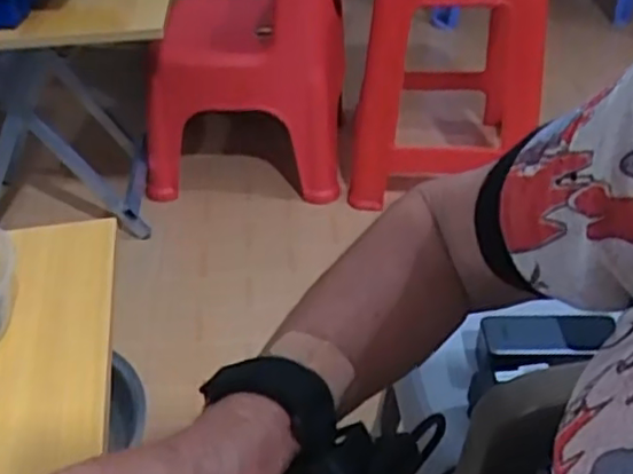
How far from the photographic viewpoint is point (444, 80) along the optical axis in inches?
63.94

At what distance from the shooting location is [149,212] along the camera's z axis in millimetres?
1456

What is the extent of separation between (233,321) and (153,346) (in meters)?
0.173

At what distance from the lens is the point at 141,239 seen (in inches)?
54.97

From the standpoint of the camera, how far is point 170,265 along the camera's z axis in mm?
1327

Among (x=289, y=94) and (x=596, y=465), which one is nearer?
(x=596, y=465)

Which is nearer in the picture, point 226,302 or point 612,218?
point 612,218

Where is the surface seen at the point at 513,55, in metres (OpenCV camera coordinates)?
(0.347, -0.323, 1.342)

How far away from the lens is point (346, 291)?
36.4 centimetres

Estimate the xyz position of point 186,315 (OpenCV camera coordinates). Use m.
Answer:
(-0.226, 0.136, 1.237)

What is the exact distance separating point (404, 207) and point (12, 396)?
296 mm

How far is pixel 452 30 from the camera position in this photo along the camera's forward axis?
6.929 ft

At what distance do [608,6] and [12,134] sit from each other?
1.890 meters

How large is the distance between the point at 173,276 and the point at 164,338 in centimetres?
16.9

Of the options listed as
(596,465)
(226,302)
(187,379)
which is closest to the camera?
(596,465)

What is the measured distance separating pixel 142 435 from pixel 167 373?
0.397 ft

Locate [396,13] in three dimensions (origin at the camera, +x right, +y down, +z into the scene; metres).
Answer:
(0.137, -0.390, 1.297)

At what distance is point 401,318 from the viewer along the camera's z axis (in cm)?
36.5

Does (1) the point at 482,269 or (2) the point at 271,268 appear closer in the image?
(1) the point at 482,269

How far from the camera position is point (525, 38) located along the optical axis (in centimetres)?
128.3

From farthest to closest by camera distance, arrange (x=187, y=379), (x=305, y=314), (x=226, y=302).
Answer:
(x=226, y=302) > (x=187, y=379) > (x=305, y=314)

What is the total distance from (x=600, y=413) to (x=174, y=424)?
87.2cm

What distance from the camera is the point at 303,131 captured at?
5.146ft
